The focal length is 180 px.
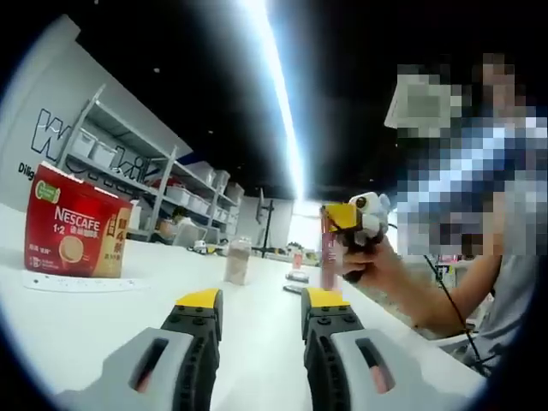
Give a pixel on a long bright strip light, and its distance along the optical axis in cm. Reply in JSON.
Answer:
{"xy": [278, 94], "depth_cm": 179.3}

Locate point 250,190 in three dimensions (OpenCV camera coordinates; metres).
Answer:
(-0.519, -0.481, 5.137)

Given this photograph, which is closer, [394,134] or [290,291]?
[290,291]

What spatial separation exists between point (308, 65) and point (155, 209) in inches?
97.38

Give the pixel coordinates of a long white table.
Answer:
(77, 325)

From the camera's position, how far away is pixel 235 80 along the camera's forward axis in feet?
5.676

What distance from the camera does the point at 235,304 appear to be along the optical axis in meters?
0.376

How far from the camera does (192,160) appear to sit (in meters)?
3.422

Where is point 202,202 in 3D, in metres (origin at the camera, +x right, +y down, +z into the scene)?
(-1.217, -0.090, 3.178)

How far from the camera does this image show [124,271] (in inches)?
12.89

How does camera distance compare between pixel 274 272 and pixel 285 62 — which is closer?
pixel 274 272

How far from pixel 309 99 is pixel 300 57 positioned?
613mm

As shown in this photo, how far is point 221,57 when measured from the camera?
1393 mm

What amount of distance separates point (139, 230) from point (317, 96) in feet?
8.796

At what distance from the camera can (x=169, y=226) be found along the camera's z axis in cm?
212.8

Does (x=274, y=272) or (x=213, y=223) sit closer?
(x=274, y=272)

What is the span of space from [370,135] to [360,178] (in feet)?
4.637

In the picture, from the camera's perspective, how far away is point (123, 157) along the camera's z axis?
6.299ft

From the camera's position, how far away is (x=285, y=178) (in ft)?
13.747
